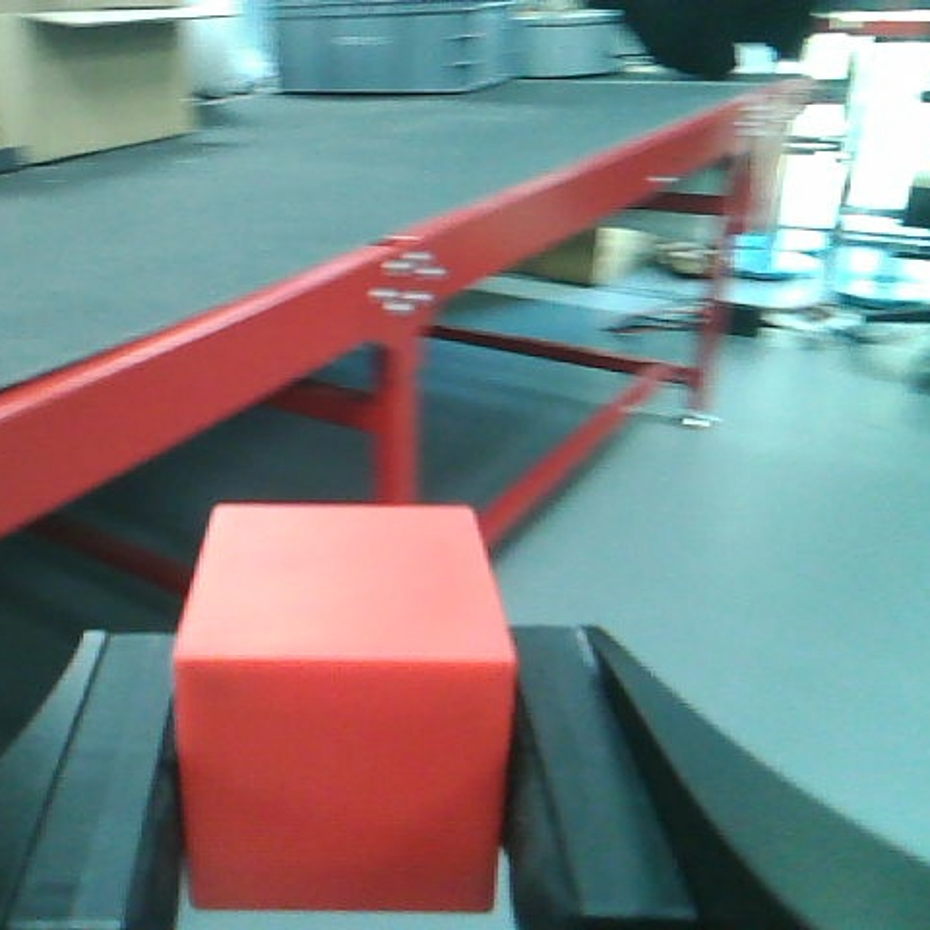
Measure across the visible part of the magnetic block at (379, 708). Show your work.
Actual span ≈ 3.5 cm
Edge pixels: (175, 708), (514, 708)
Span in the image = 514 − 175 = 339 px
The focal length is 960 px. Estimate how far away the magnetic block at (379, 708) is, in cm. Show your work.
Distance from the camera = focal length × actual span / span in the image = 960 × 3.5 / 339 = 9.9 cm
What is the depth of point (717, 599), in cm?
208.8
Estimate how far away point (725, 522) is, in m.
2.442
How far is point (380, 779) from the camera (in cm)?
10.0
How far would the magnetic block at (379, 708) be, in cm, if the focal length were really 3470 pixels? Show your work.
Distance from the camera = focal length × actual span / span in the image = 3470 × 3.5 / 339 = 35.8 cm
